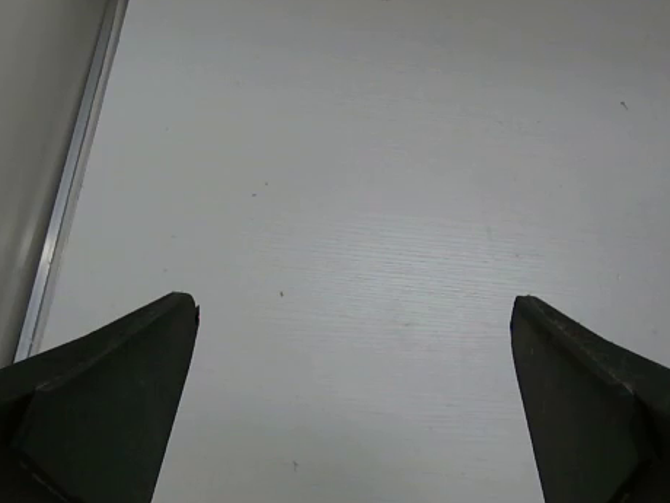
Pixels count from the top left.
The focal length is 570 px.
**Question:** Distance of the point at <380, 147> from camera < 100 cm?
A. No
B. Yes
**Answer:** B

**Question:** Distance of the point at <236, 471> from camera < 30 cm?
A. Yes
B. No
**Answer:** B

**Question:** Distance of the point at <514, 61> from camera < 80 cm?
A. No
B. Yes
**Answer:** B

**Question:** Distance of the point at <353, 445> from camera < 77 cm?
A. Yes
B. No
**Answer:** A

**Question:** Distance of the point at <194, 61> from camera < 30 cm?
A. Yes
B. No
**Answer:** B

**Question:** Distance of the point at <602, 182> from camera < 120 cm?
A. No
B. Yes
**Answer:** B

